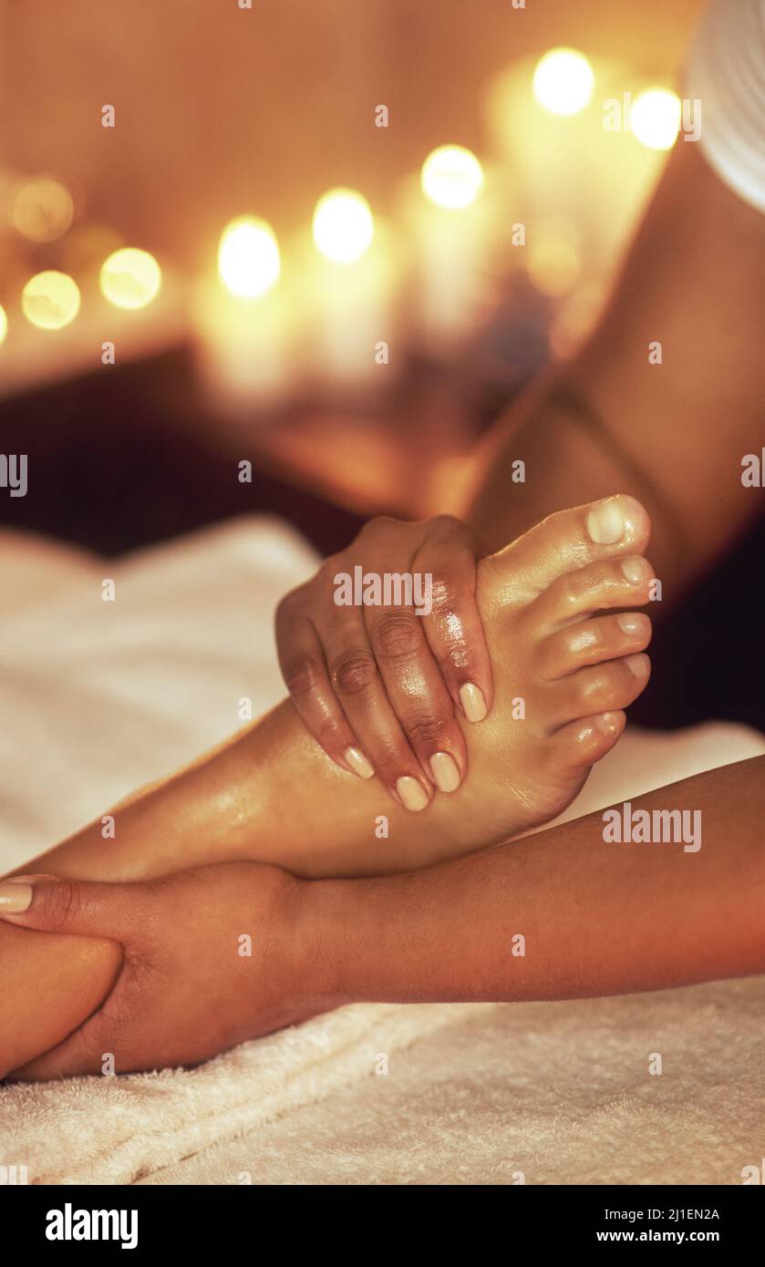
What's the camera depth reading for the lit candle at pixel (451, 240)? No need to be exact. Answer: 1115 mm
Kindly provide the distance between the spot at pixel (580, 665) and the lit candle at pixel (451, 240). No need to be exact. Answer: 667 mm
Now determine: the spot at pixel (323, 365) or the spot at pixel (580, 665), which is farther from the camera? Answer: the spot at pixel (323, 365)
